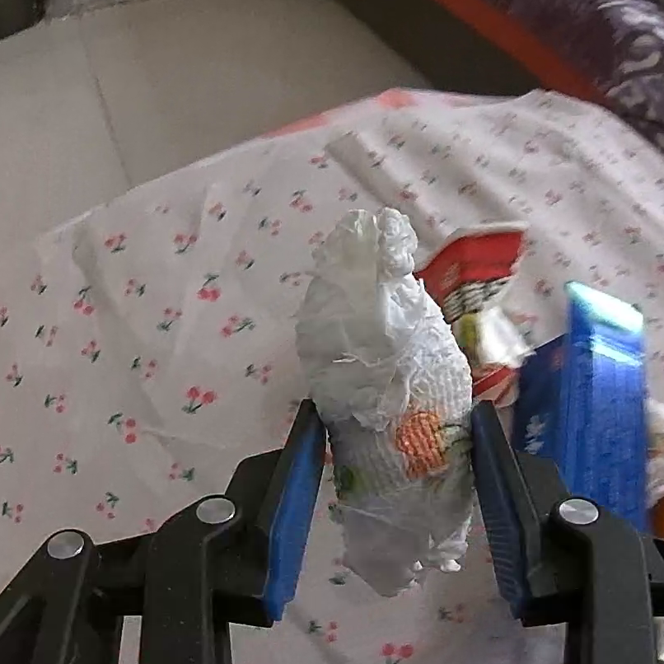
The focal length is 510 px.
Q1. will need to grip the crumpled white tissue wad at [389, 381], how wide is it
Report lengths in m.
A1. roughly 0.037 m

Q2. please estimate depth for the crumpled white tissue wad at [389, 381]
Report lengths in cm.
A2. roughly 10.9 cm

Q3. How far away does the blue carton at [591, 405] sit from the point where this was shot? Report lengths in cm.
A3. roughly 24.9 cm

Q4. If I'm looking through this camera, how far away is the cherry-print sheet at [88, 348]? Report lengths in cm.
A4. roughly 23.4 cm

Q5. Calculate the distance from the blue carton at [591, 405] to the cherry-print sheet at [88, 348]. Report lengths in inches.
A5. roughly 10.6 in

